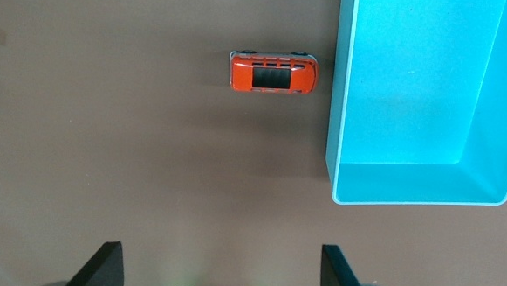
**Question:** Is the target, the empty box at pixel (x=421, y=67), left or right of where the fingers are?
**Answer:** right

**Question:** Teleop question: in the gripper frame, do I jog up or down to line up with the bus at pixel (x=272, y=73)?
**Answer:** up

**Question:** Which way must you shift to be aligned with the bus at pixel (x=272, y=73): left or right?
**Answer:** right

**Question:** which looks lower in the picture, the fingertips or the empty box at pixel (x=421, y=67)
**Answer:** the fingertips

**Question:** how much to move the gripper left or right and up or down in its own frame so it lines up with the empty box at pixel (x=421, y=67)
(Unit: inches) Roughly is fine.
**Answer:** right by 10 inches, up by 4 inches

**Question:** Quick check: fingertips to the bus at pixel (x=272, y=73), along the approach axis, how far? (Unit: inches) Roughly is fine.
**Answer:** 11 inches

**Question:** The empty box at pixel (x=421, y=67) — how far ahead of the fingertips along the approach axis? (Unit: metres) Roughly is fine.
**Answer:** 0.34 metres

